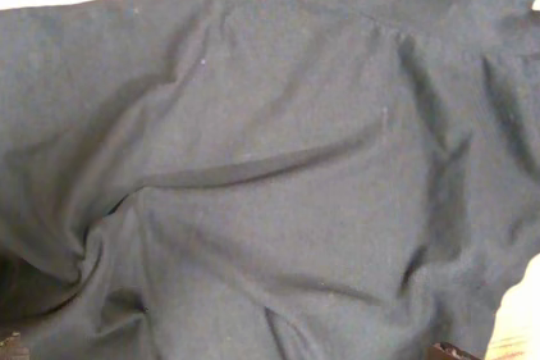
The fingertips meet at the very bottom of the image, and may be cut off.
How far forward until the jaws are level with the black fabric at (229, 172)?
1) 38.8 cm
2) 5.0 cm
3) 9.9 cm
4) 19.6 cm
4) 19.6 cm
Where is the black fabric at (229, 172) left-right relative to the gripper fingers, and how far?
right: 0.2 cm
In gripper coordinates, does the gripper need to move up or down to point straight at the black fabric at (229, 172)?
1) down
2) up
1) down
